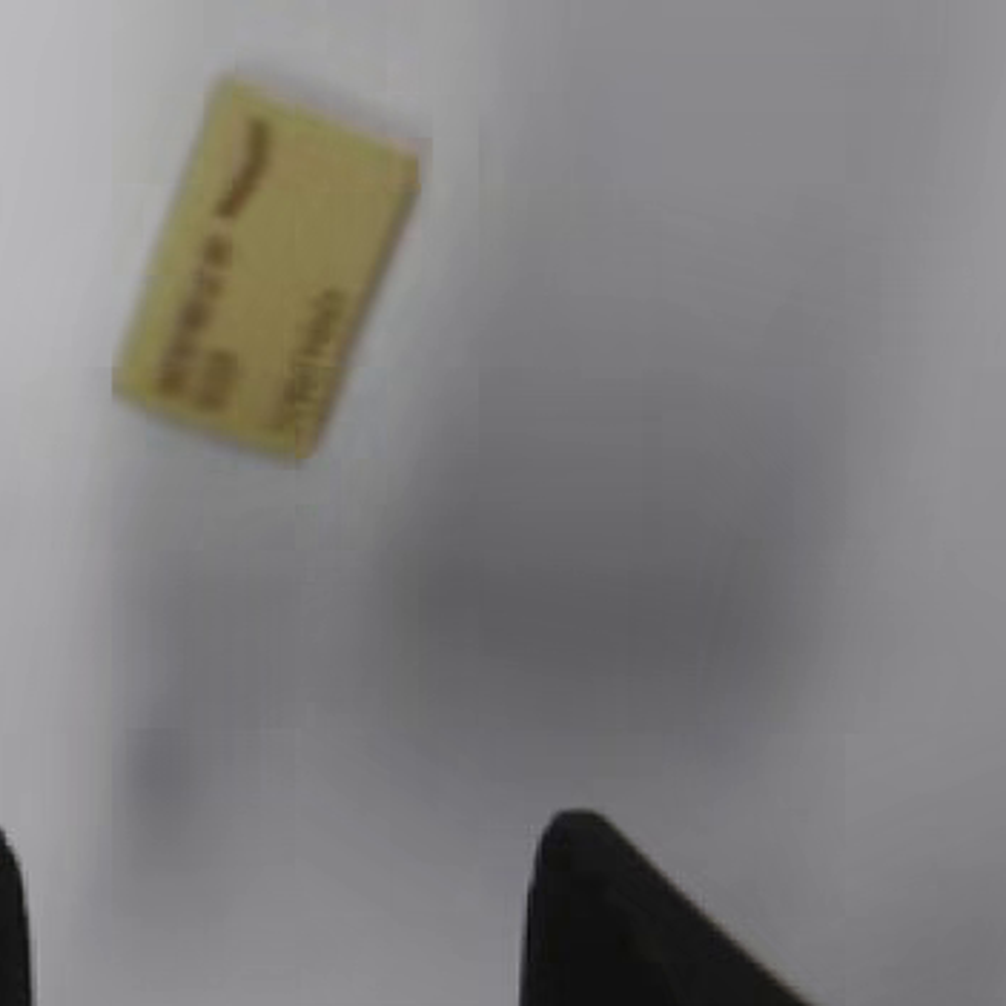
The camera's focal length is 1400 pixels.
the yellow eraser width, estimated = 0.8 inches.
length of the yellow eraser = 1.2 inches.
